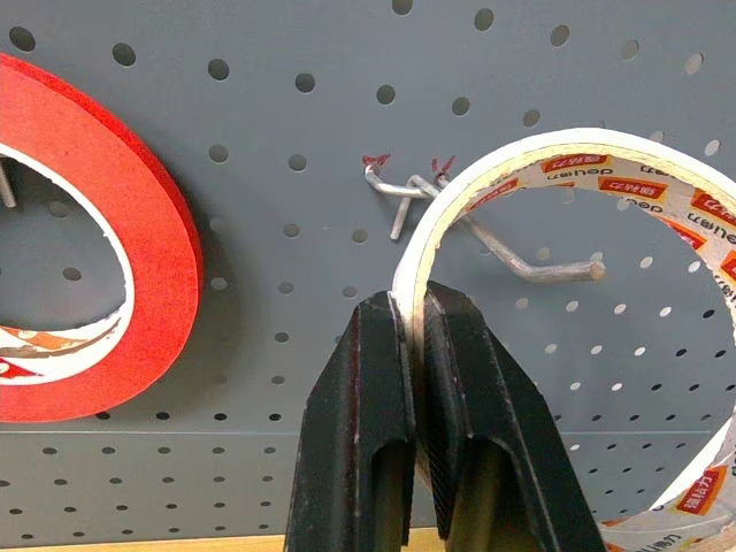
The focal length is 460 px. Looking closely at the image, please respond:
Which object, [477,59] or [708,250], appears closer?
[708,250]

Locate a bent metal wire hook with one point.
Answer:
(496, 242)

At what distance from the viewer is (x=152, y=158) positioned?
0.124 metres

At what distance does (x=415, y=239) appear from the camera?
0.089m

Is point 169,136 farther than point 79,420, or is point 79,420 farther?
point 79,420

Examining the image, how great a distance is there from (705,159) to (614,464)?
0.182 meters

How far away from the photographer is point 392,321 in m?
0.078

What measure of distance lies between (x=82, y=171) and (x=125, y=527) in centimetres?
21.4

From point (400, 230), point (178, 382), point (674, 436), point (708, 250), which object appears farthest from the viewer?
point (674, 436)

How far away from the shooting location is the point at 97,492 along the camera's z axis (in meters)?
0.223

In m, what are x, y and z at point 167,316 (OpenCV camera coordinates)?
(-0.063, 0.013, 0.146)

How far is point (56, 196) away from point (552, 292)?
0.181m

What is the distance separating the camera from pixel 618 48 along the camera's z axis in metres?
0.135

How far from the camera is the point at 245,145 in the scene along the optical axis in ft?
0.455

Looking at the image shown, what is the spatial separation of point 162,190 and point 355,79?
0.063 meters

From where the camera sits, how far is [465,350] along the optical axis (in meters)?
0.071

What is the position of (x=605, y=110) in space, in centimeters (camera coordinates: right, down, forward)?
(7.9, -5.3, 14.5)

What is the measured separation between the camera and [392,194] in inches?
5.82
